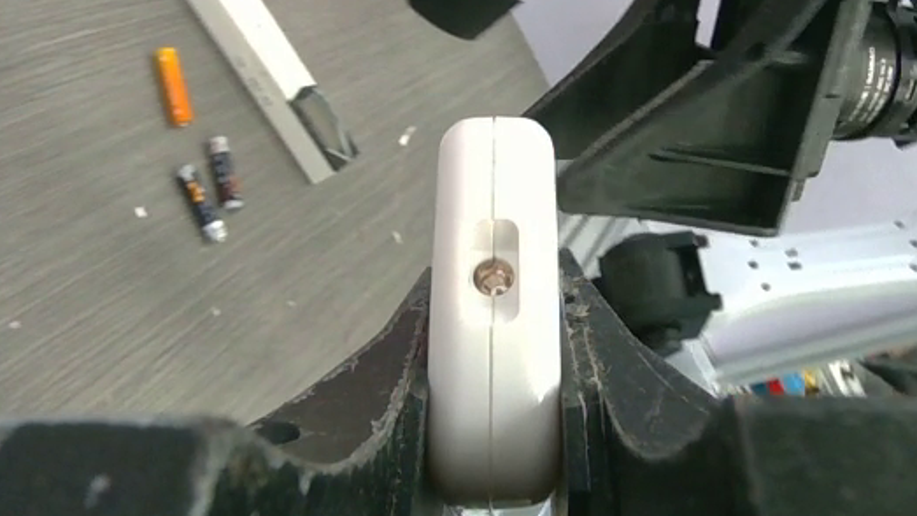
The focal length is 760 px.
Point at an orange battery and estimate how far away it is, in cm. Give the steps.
Pixel: (170, 72)
Opposite edges: (165, 47), (183, 126)
Span in pixels = sqrt((183 - 165)^2 + (126 - 47)^2) = 81 px
True span ≈ 4.5 cm
Distance = focal length * true span / span in pixels = 760 * 4.5 / 81 = 42.2 cm
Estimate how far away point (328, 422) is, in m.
0.076
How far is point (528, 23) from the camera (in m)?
0.834
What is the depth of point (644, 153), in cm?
25.7
